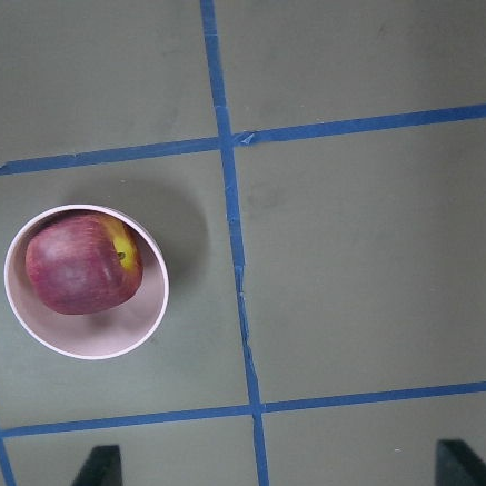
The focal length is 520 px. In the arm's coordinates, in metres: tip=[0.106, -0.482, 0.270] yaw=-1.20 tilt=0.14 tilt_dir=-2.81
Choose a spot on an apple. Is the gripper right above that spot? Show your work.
Apple: at (82, 258)
Spot straight below the gripper: (255, 259)
Offset right in the picture ≈ -0.119 m
Offset up in the picture ≈ 0.019 m
Picture right, in the arm's axes = (cos(yaw), sin(yaw)) = (cos(-1.20), sin(-1.20)) = (0.362, -0.932)
Picture up, in the arm's axes = (-sin(yaw), cos(yaw)) = (0.932, 0.362)
Move = offset right × picture right + offset up × picture up = -0.119 × (0.362, -0.932) + 0.019 × (0.932, 0.362) = (-0.025, 0.118) m
New position = tip + move = (0.106, -0.482) + (-0.025, 0.118) = (0.081, -0.364) m
Length of the move = √((-0.025)² + 0.118²) = 0.121 m
Lined up (within 0.02 m)? 0.121 ≥ 0.02, so no
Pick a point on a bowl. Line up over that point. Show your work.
Bowl: at (105, 334)
Spot straight below the gripper: (255, 259)
Offset right in the picture ≈ -0.121 m
Offset up in the picture ≈ -0.052 m
Picture right, in the arm's axes = (cos(yaw), sin(yaw)) = (cos(-1.20), sin(-1.20)) = (0.362, -0.932)
Picture up, in the arm's axes = (-sin(yaw), cos(yaw)) = (0.932, 0.362)
Move = offset right × picture right + offset up × picture up = -0.121 × (0.362, -0.932) + (-0.052) × (0.932, 0.362) = (-0.092, 0.094) m
New position = tip + move = (0.106, -0.482) + (-0.092, 0.094) = (0.014, -0.388) m
Length of the move = √((-0.092)² + 0.094²) = 0.132 m
Lined up before moving (within 0.02 m)? 0.132 ≥ 0.02, so no
